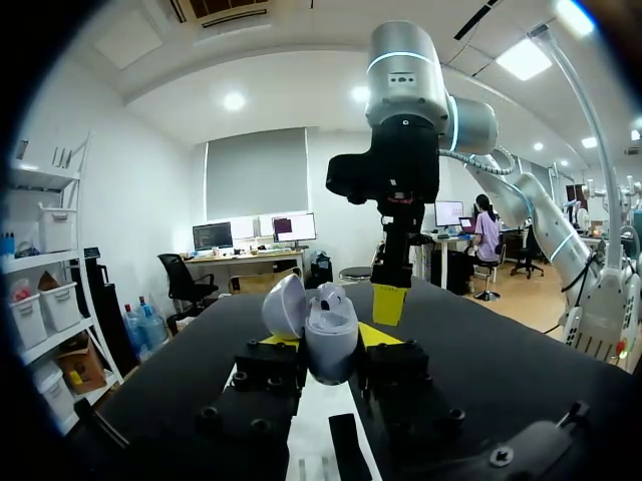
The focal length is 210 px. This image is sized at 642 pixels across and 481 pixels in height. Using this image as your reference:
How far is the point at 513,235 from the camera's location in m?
2.871

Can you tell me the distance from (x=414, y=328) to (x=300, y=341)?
0.321 meters

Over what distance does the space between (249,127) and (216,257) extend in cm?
182.1

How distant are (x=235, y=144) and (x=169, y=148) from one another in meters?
1.023

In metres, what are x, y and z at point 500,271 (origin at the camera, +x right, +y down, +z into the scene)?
(2.919, 0.458, 2.771)

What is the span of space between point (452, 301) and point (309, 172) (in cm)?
270.4

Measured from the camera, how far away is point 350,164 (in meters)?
0.190

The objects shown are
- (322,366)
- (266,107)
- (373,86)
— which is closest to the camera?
(322,366)

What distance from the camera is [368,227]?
292.9 cm

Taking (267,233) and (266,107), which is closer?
(266,107)

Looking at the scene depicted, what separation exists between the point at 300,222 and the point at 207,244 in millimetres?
1276

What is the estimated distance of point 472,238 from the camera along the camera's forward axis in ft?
6.814

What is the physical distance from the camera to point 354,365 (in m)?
0.092

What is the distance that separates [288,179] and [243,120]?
1.066 meters

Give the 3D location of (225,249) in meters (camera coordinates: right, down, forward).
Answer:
(-1.330, 0.056, 2.428)

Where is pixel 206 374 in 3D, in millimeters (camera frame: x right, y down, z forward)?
(-185, 192, 229)

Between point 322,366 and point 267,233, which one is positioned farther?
point 267,233

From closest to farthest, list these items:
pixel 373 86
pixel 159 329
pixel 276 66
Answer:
1. pixel 373 86
2. pixel 159 329
3. pixel 276 66

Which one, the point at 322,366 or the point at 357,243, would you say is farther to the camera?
the point at 357,243

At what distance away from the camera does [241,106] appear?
1.929m

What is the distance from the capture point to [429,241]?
2171 millimetres

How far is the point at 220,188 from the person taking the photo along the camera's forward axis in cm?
268.3

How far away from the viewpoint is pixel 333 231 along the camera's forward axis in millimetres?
2876
